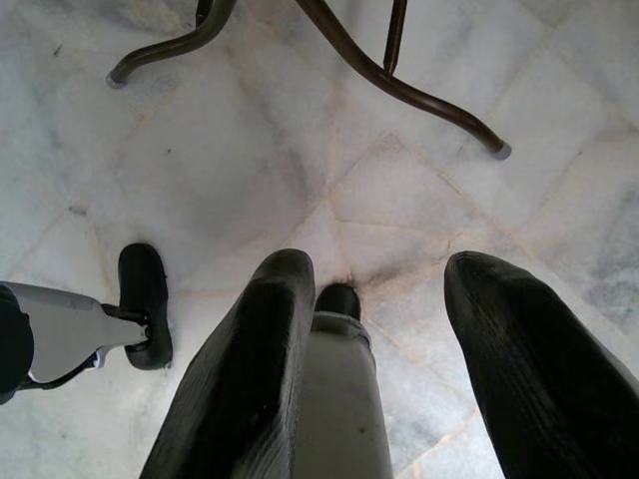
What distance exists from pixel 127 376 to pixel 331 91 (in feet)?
1.86

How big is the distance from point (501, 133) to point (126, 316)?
0.62 m

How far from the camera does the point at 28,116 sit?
668 millimetres

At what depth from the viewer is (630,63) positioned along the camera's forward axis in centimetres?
63.4

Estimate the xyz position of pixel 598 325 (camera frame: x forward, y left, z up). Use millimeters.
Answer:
(623, -435, -141)

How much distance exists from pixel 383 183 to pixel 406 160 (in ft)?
0.17

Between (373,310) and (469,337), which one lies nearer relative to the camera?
(469,337)

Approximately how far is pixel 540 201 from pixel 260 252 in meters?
0.45

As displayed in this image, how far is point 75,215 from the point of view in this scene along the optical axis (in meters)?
0.66

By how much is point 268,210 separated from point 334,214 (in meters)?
0.11

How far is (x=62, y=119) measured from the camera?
665 millimetres

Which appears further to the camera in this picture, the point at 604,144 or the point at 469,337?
the point at 604,144

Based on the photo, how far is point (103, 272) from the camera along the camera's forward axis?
654mm

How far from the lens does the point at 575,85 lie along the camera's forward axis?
636 mm

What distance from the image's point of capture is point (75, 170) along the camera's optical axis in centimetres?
66.0

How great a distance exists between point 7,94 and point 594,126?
3.162ft

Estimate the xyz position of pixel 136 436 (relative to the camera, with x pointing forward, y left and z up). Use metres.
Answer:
(0.644, 0.295, -0.324)

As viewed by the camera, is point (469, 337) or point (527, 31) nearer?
point (469, 337)

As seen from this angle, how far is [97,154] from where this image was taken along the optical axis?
25.97 inches

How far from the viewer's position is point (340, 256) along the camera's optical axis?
63.7 centimetres

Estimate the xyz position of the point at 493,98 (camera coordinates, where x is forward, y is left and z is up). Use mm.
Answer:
(640, -279, 220)
